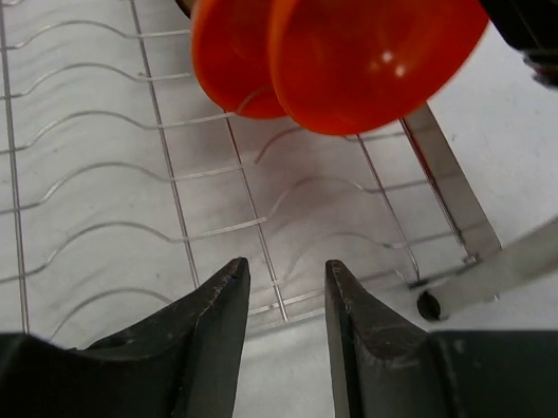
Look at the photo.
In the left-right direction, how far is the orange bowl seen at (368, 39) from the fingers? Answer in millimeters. 40 mm right to line up with the orange bowl seen at (368, 39).
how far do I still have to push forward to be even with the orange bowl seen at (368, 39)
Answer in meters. About 0.130 m, forward only.
